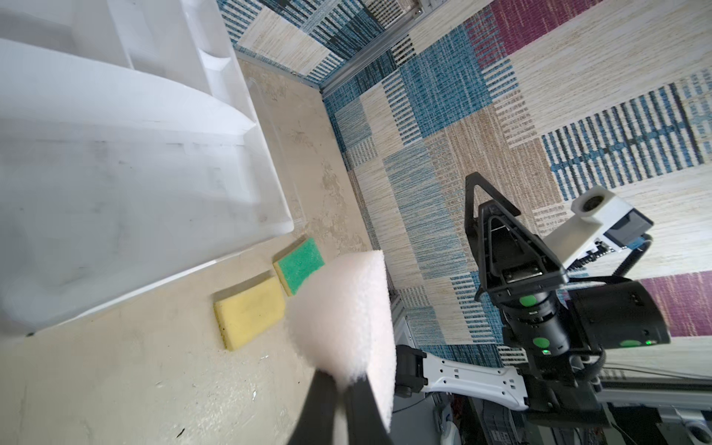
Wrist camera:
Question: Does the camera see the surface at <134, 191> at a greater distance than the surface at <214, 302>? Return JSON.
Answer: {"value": false}

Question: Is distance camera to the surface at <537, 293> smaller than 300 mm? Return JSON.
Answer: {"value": true}

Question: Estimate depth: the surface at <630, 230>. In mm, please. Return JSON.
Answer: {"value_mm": 229}

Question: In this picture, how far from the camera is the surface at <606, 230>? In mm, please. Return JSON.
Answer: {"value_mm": 234}

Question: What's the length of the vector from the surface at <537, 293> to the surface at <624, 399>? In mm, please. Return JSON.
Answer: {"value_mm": 720}

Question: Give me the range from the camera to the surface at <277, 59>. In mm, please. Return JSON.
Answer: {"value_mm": 673}

